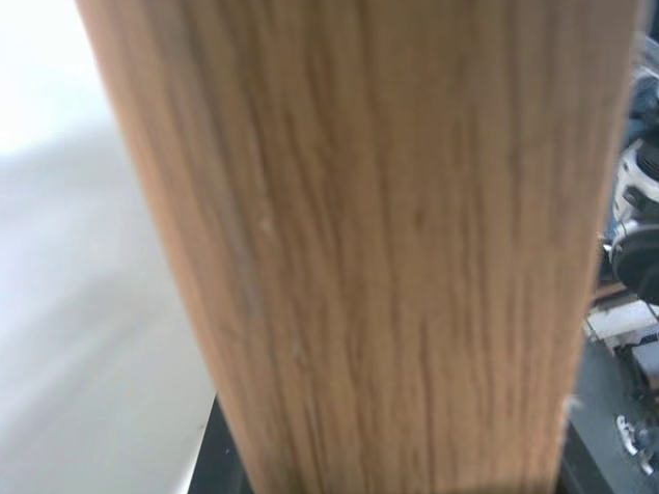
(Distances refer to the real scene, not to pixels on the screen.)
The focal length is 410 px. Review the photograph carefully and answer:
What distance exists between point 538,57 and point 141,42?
0.041 meters

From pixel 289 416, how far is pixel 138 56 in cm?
5.0

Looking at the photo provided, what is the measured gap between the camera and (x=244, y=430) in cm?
6.1

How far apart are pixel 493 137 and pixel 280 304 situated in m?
0.034

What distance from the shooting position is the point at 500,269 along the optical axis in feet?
0.167

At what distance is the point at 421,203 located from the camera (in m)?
0.052

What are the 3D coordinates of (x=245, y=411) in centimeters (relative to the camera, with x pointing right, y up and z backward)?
(-1.2, -2.5, -6.1)

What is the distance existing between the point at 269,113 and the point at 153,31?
14mm

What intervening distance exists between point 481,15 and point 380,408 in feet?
0.162

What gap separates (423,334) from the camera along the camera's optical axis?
0.057 metres

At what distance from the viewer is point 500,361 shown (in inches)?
2.11

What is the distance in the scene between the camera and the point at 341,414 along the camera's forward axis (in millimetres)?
58

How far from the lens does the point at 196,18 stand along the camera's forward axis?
0.040 m

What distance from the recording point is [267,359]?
58mm

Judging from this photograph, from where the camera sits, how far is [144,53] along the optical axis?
0.142 ft

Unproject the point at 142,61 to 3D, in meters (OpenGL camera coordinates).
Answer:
(-0.020, 0.020, -0.044)

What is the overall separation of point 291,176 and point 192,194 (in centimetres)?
1.2

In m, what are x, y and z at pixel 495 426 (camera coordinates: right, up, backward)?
(0.024, -0.026, -0.058)
